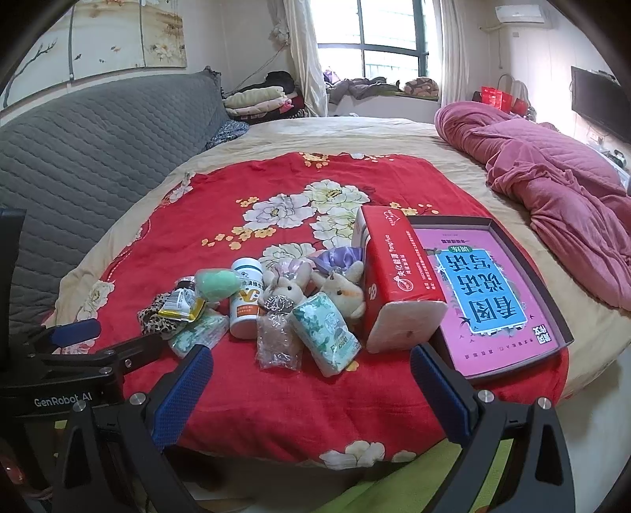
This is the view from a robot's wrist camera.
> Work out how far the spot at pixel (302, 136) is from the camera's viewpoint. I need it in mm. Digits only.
1075
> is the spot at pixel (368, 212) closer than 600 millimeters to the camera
Yes
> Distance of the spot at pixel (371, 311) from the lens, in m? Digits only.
0.239
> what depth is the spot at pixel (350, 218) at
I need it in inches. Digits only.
18.0
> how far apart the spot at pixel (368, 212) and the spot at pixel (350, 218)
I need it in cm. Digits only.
14.6
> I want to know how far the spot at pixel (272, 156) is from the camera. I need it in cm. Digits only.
83.9
